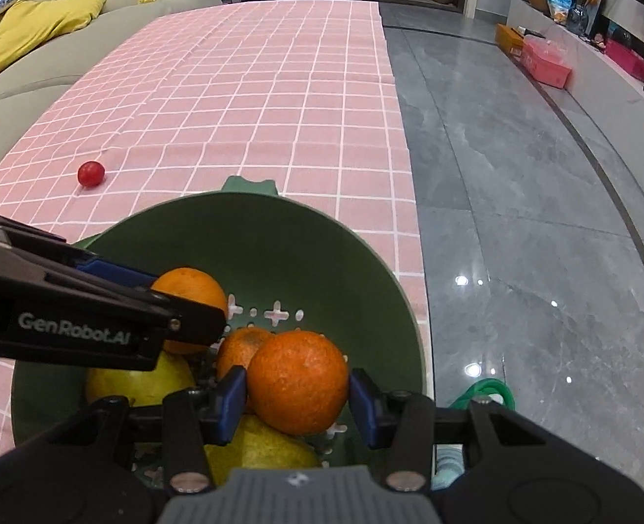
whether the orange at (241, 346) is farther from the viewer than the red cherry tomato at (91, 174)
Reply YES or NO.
NO
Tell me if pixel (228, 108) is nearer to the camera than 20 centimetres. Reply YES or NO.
NO
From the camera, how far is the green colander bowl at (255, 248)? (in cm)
roughly 21.3 centimetres
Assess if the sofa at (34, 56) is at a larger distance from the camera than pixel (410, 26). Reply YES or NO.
NO
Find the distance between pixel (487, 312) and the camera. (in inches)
roughly 28.2 inches
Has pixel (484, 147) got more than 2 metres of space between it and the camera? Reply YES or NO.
NO
